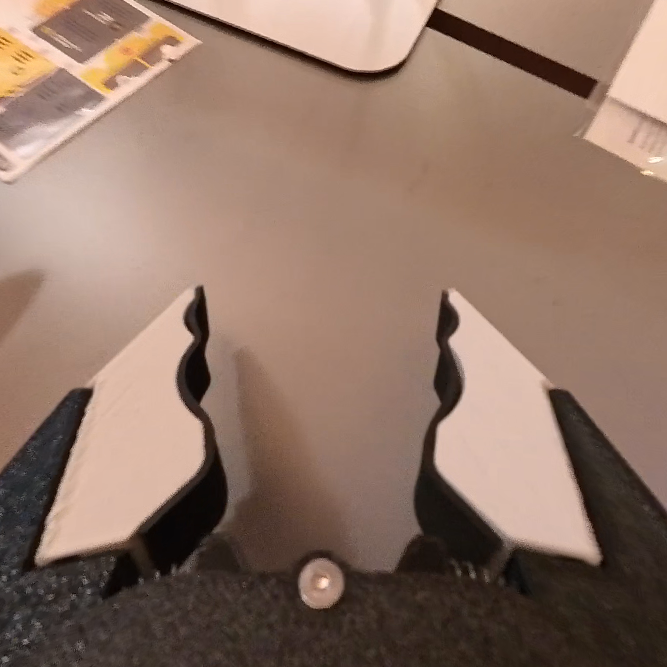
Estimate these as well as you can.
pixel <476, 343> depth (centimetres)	10.4
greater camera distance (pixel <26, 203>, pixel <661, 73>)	pixel <661, 73>
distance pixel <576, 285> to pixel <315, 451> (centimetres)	14.5
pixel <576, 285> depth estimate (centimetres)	19.2
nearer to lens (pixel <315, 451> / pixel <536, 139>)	pixel <315, 451>
